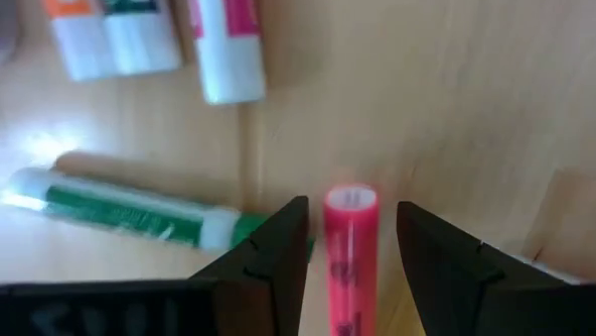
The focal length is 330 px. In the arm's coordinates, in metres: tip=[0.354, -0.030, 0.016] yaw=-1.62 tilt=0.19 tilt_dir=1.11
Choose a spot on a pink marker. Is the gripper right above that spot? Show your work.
Pink marker: pixel (350, 250)
Spot straight below the gripper: (355, 214)
Offset right in the image ≈ 0.000 m
Offset up in the image ≈ -0.011 m
Image right, in the arm's axes = (cos(yaw), sin(yaw)) = (cos(-1.62), sin(-1.62)) = (-0.049, -0.999)
Image up, in the arm's axes = (-sin(yaw), cos(yaw)) = (0.999, -0.049)
Move = offset right × image right + offset up × image up = 0.000 × (-0.049, -0.999) + (-0.011) × (0.999, -0.049) = (-0.011, 0.001) m
Goal = tip + move = (0.354, -0.030) + (-0.011, 0.001) = (0.343, -0.029) m
Length of the move = √((-0.011)² + 0.001²) = 0.011 m
Lined up (within 0.02 m)? 0.011 < 0.02, so yes
